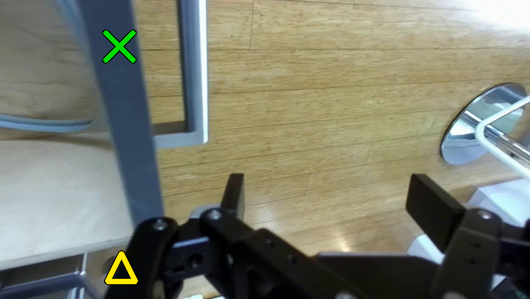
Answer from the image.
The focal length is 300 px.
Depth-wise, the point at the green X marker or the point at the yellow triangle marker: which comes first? the point at the yellow triangle marker
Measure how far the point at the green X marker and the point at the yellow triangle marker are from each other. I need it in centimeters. 8.9 cm
